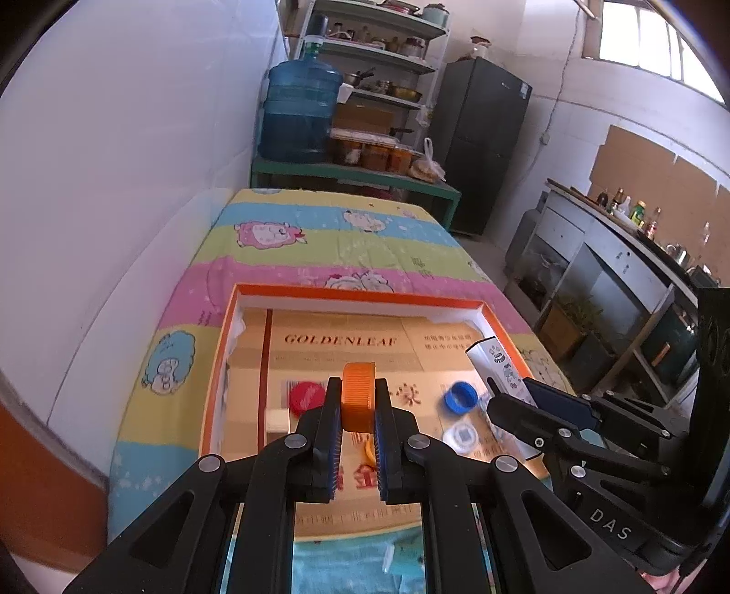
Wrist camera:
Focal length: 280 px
Input: Compute the norm of the vector from the white cap near (465, 433) to the orange cap near (359, 402).
Output: Approximately 155 millimetres.
Input: Tell me how far into the scene the orange-rimmed box near (360, 294) sits, measured from the camera.
Output: Approximately 304 millimetres.
Input: Does the orange cap near (359, 402) sit beyond the 200 millimetres mark from the camera? True or false?
Output: False.
Input: Which lies at a shorter distance from the camera: pixel (600, 280) or the white cap near (465, 433)?
Output: The white cap near (465, 433).
Input: Tell me the distance from the viewpoint to pixel (250, 405).
Output: Approximately 199 millimetres.
Input: Okay, pixel (392, 176) versus pixel (345, 374): which one's closer to the camera?
Output: Pixel (345, 374).
Input: What depth would a depth sensor at the camera report for pixel (299, 190)?
Output: Approximately 642 millimetres.
Input: Does pixel (435, 236) lie farther from the camera than pixel (149, 355)? True or false?
Output: True.
